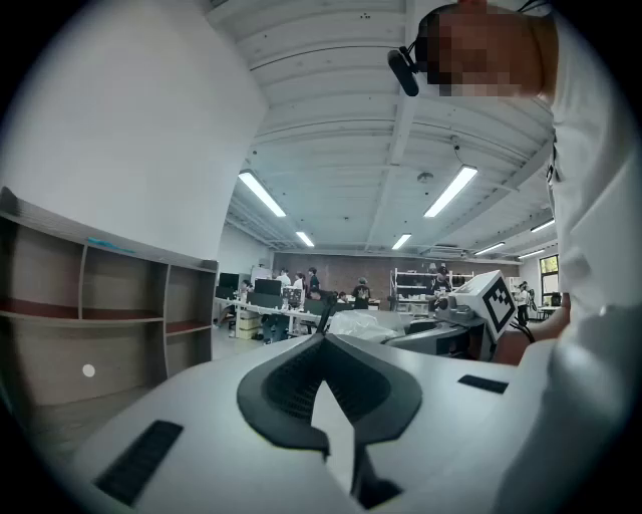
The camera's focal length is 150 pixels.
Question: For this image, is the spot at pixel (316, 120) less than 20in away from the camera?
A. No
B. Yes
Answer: A

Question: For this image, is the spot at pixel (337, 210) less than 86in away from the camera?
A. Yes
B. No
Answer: B

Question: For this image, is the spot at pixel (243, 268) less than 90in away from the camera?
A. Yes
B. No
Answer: B

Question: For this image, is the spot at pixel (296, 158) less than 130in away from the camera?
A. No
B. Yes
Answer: B

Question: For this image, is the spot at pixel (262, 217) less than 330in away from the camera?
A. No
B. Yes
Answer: B

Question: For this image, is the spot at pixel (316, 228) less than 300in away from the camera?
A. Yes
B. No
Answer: A

